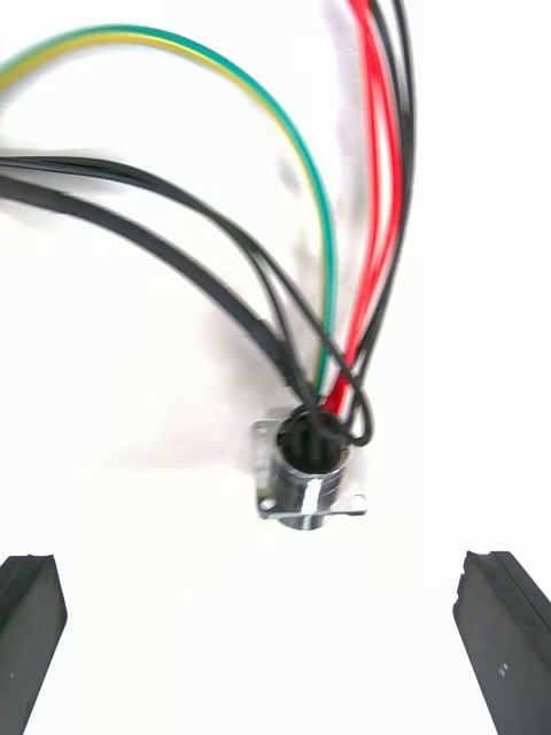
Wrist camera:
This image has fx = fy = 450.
Question: the depth at the spot at (507, 160)?
Answer: Somewhere near 11.6 cm.

Question: Tell me if the spot at (60, 280) is beyond 22 cm from the camera.
Answer: no

Question: what is distance of the spot at (375, 498) to the camera
Answer: About 16.0 cm.

Question: distance camera the spot at (528, 234)
Answer: Close to 12.3 cm.

Question: How long would a straight line from the spot at (528, 234) to the spot at (287, 546) be?
Answer: I get 13.3 cm.

Question: Report the depth value at the spot at (287, 546).
Answer: Roughly 17.2 cm from the viewpoint.

